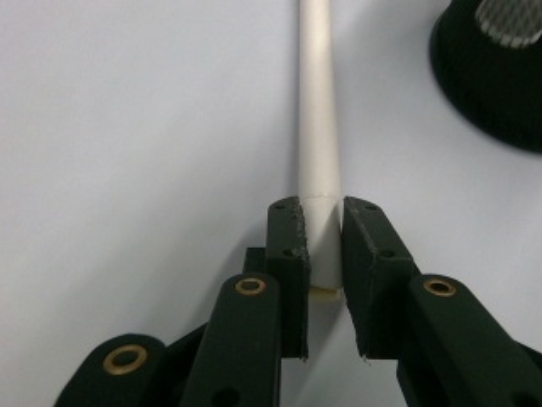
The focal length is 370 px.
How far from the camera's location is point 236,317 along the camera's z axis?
0.064 metres

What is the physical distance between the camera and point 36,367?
0.352 feet

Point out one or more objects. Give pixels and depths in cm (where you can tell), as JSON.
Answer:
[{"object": "mesh cup", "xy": [541, 85]}, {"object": "white stick", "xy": [317, 102], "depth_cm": 11.1}]

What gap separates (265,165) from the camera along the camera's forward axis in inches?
5.10

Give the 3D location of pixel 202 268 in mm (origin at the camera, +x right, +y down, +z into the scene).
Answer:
(-21, 21, 117)

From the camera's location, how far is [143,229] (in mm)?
121

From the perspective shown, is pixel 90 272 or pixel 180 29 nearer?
pixel 90 272

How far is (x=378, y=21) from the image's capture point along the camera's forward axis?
0.503 ft

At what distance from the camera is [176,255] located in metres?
0.119

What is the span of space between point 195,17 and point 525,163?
141 millimetres

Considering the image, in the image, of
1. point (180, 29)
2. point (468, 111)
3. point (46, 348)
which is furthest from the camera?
point (180, 29)

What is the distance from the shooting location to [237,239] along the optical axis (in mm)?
120

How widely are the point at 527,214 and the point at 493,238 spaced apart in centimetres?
1.6

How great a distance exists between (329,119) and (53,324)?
0.334ft

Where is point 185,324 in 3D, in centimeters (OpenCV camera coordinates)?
(-2.5, 3.6, 11.1)

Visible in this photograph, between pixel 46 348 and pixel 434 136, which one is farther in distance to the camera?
pixel 434 136

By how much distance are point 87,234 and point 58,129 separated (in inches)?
1.66

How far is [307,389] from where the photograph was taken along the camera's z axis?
10.5 centimetres
